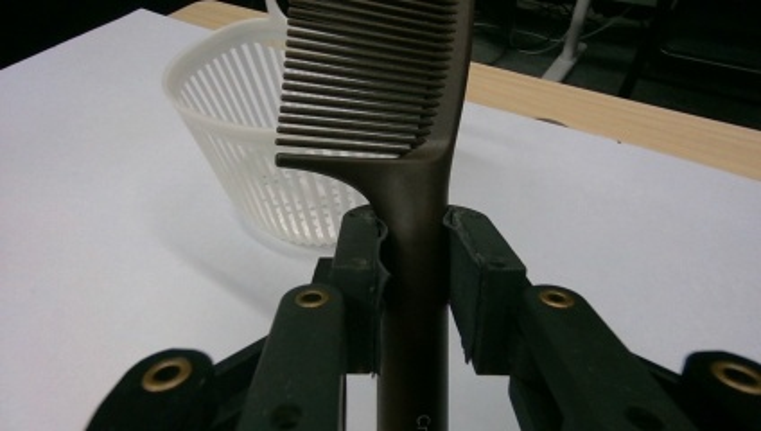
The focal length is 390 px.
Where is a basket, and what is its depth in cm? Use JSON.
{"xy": [223, 78], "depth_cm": 24.8}
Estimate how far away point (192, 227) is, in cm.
26.3
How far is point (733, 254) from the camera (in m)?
0.218
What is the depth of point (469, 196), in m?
0.259
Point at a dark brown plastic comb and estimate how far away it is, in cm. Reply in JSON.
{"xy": [379, 54], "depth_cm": 8.1}
